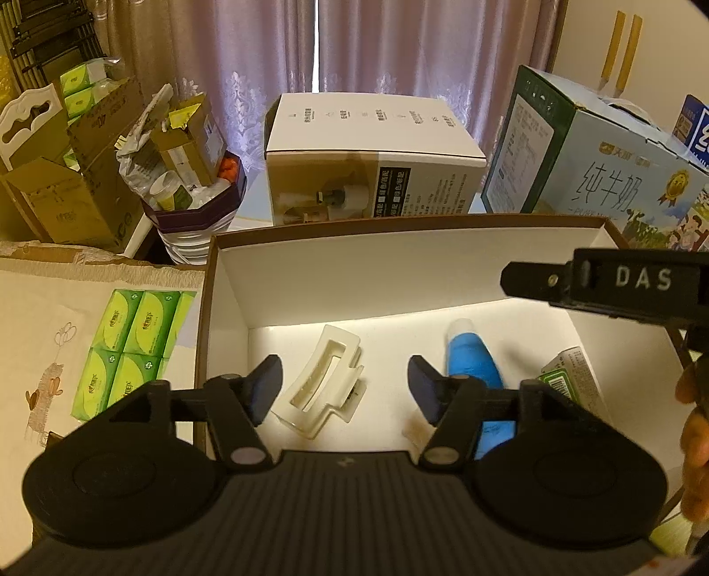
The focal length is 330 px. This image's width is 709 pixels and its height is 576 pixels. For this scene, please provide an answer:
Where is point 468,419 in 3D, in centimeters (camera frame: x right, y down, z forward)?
(3.0, 3.4, 7.3)

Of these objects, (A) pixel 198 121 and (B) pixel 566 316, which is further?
(A) pixel 198 121

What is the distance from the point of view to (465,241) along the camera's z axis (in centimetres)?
23.4

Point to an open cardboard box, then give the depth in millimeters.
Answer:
(310, 275), 239 millimeters

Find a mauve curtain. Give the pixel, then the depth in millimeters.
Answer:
[377, 44], 929 millimeters

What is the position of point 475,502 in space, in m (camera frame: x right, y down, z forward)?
(0.023, 0.040, 0.047)

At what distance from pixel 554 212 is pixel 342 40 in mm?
1024

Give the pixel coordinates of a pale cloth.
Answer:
(58, 319)

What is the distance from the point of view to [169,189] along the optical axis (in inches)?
27.29

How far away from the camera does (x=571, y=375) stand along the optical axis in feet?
0.731

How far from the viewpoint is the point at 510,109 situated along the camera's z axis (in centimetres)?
30.5

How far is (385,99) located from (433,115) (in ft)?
0.174

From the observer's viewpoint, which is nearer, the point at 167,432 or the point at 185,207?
the point at 167,432

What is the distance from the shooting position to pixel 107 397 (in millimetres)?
395

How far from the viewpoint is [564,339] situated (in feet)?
0.949

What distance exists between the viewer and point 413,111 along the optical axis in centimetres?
28.6

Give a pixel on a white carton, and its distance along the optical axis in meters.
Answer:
[372,155], 0.239 meters

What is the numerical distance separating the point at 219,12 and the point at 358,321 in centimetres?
123.9

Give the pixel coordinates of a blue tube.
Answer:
[472, 359]

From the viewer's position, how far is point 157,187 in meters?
0.687

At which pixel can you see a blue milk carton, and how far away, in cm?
[594,169], 23.6 cm

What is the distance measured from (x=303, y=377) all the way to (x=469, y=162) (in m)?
0.213

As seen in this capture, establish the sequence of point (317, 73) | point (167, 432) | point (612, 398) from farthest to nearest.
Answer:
point (317, 73)
point (612, 398)
point (167, 432)
